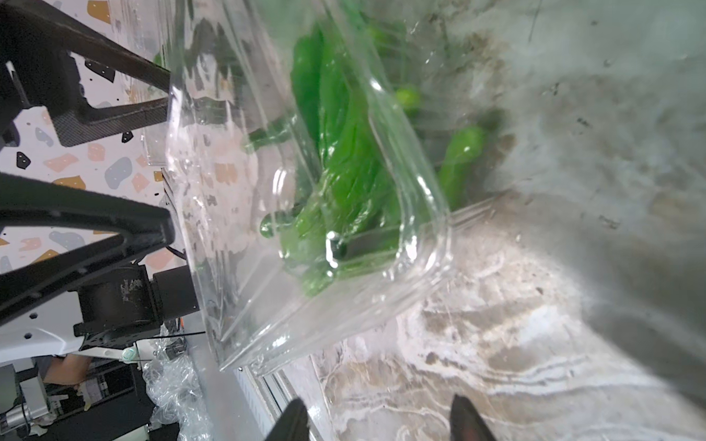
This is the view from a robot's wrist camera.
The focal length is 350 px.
Prompt: Please report the distance between the lens and the surface at (556, 37).
A) 5 cm
B) 9 cm
Response: B) 9 cm

Prompt: Give me the depth of the surface at (575, 419).
A) 3 cm
B) 5 cm
C) 11 cm
Response: C) 11 cm

Prompt: If you stretched a string from the surface at (556, 37) straight to the surface at (145, 314), how long would it be?
A) 17 cm
B) 30 cm
C) 51 cm
Response: C) 51 cm

Prompt: Using depth, how far is the surface at (674, 35) from the surface at (575, 419)?
A) 34 cm
B) 15 cm
C) 23 cm
D) 10 cm
Response: D) 10 cm

Prompt: Who is nearer to the camera, the surface at (674, 35) or the surface at (145, 314)?
A) the surface at (145, 314)
B) the surface at (674, 35)
Response: B) the surface at (674, 35)

